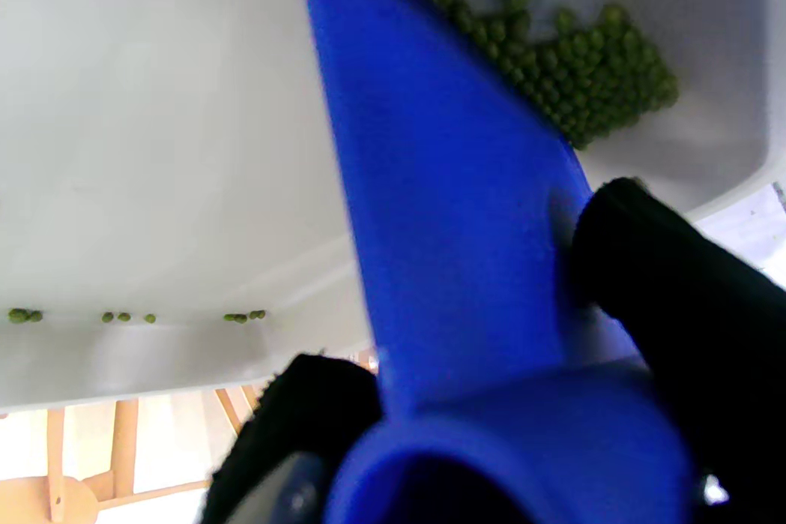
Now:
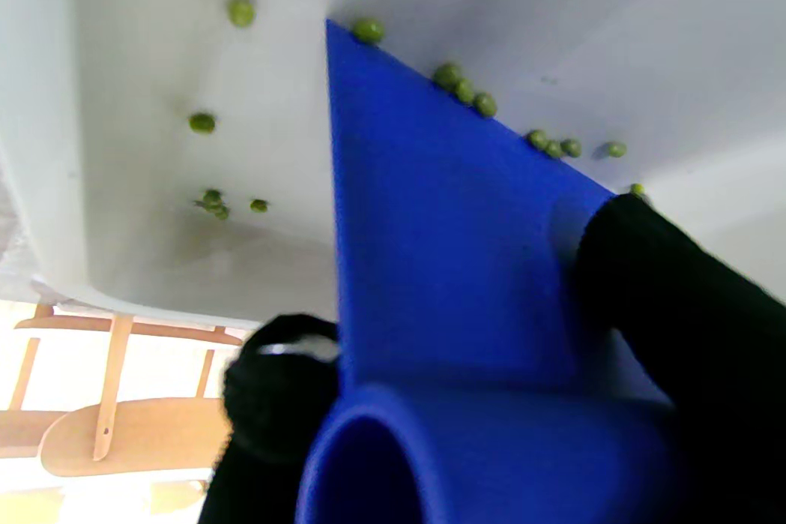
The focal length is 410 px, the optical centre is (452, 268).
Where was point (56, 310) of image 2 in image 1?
out of view
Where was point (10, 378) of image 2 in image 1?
out of view
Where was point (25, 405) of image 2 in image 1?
out of view
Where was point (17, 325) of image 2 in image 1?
out of view
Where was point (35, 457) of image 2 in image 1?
out of view
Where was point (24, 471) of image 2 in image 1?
out of view
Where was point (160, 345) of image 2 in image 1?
out of view
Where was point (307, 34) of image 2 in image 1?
out of view
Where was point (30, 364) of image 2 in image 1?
out of view
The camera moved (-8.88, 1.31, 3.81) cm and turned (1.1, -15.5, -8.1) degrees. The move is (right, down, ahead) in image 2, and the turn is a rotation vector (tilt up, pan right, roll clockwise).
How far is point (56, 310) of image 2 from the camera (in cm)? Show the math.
In image 1: out of view, so can't triangulate
Depth by eye ≈ 31.0 cm
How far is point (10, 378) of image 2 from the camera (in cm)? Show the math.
In image 1: out of view, so can't triangulate
Depth by eye ≈ 27.9 cm
